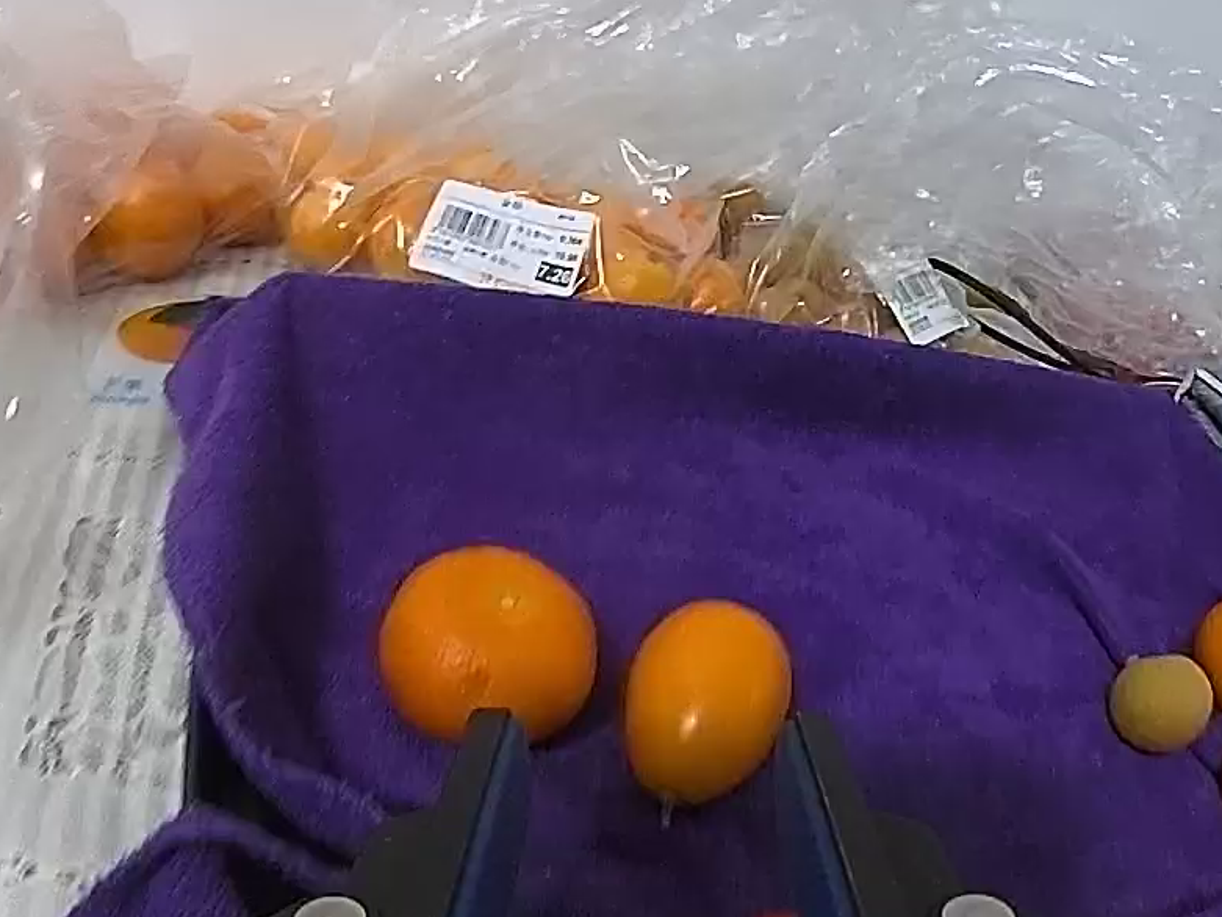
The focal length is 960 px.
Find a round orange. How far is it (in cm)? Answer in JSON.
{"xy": [479, 625], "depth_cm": 16.9}
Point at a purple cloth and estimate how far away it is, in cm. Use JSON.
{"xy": [958, 540], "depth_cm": 28.1}
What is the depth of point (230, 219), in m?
0.31
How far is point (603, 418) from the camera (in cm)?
27.0
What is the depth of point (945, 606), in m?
0.25
